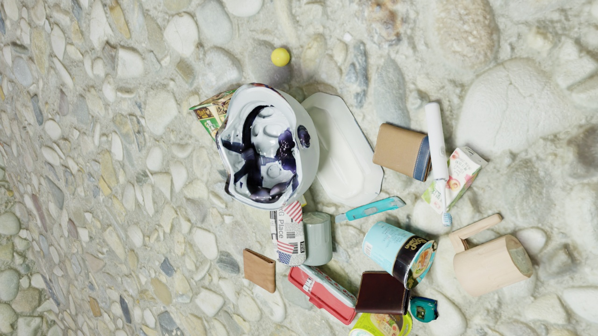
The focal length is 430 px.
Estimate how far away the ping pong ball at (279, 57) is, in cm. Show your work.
Edge pixels: (270, 57), (290, 57)
Actual size across the view: about 4.4 cm
Apparent size = 290 - 270 = 20 px
Depth = focal length * actual size / apparent size = 430 * 4.4 / 20 = 94.6 cm
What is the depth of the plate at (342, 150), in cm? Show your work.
Edge pixels: (309, 96), (366, 204)
Actual size across the view: about 26.5 cm
Apparent size = sqrt((366 - 309)^2 + (204 - 96)^2) = 122 px
Depth = focal length * actual size / apparent size = 430 * 26.5 / 122 = 93.4 cm
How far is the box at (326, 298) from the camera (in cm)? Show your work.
Edge pixels: (290, 267), (355, 316)
Actual size across the view: about 19.7 cm
Apparent size = sqrt((355 - 290)^2 + (316 - 267)^2) = 81 px
Depth = focal length * actual size / apparent size = 430 * 19.7 / 81 = 104.6 cm
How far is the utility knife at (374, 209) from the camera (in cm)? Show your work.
Edge pixels: (334, 218), (403, 200)
Actual size across the view: about 15.4 cm
Apparent size = sqrt((403 - 334)^2 + (218 - 200)^2) = 71 px
Depth = focal length * actual size / apparent size = 430 * 15.4 / 71 = 93.3 cm
